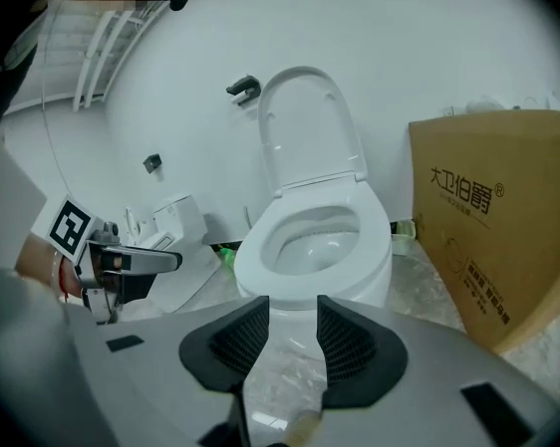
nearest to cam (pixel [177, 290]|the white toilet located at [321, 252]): The white toilet located at [321, 252]
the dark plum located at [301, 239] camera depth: No dark plum in view
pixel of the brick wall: Not in the image
